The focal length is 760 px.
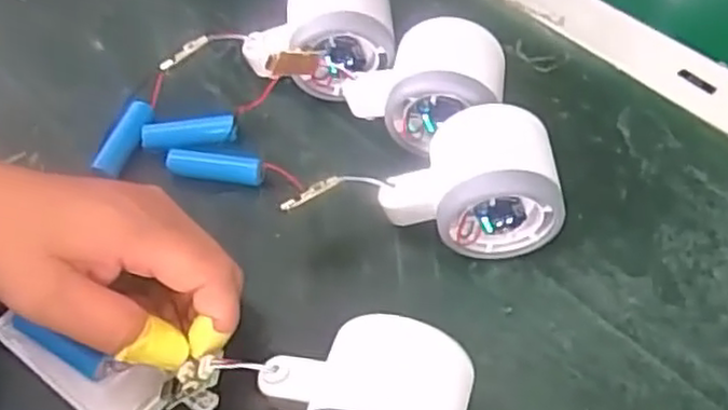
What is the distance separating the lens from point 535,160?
0.356m

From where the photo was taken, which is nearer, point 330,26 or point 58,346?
point 58,346

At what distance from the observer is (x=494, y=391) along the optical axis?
13.03 inches

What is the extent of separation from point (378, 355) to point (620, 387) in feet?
0.369

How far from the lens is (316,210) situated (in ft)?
1.279

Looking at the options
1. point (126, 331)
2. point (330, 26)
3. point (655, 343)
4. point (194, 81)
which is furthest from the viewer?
point (194, 81)

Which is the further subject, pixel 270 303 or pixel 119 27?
pixel 119 27

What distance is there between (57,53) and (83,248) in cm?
21.3

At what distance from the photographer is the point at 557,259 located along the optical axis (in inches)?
14.59

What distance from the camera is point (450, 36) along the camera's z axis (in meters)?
0.393

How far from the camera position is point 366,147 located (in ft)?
1.389

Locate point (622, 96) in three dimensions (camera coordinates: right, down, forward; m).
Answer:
(0.147, -0.061, 0.423)

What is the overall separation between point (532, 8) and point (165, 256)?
27.9 centimetres

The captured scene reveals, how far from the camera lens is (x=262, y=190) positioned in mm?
404

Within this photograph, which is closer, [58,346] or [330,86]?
[58,346]

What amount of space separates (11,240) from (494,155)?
0.210m

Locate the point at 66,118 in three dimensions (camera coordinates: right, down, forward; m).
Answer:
(-0.166, -0.049, 0.438)

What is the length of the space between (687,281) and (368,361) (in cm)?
16.5

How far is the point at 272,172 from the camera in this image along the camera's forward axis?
404mm

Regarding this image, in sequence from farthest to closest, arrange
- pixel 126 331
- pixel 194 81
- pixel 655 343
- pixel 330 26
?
1. pixel 194 81
2. pixel 330 26
3. pixel 655 343
4. pixel 126 331

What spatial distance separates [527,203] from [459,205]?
33 millimetres

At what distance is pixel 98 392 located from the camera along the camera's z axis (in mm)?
343

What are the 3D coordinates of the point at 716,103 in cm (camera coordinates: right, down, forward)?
(19.9, -5.7, 41.8)
